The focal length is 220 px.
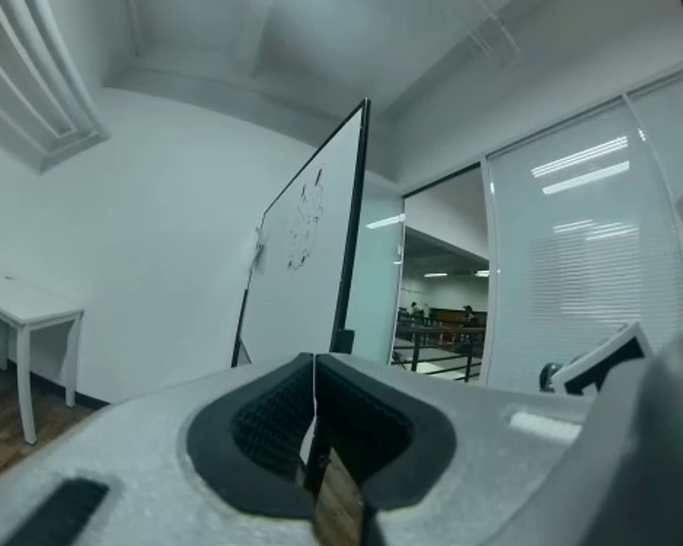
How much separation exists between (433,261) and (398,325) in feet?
3.345

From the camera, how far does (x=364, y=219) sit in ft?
6.945

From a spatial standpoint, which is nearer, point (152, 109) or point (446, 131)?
point (152, 109)

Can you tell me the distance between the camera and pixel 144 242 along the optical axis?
119.2cm

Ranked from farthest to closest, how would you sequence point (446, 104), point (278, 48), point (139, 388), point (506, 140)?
point (446, 104) → point (278, 48) → point (506, 140) → point (139, 388)

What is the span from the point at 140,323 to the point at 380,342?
203.6cm

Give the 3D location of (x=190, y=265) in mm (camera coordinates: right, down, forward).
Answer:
(-1078, -33, 1357)

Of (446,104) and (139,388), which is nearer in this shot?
(139,388)

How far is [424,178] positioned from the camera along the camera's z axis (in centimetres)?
214.8

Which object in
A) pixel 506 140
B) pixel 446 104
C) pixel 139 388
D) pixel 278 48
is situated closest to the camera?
pixel 139 388

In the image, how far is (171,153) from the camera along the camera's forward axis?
49.88 inches

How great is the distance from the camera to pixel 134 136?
110.0cm

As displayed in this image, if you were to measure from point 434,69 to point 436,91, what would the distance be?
0.882 feet

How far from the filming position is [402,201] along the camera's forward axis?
2399 mm

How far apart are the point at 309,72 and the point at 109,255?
269.8 cm

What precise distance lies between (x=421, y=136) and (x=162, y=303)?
300.5 centimetres

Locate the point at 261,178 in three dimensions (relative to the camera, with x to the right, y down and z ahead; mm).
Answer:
(-658, -786, 1640)

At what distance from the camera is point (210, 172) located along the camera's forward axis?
143.1cm

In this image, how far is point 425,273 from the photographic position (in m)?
2.695

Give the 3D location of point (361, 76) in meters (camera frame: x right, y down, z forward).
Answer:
(0.302, -2.243, 1.974)

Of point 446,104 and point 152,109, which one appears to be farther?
point 446,104

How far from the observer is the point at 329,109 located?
209.9 cm

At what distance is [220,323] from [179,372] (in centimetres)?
48.1
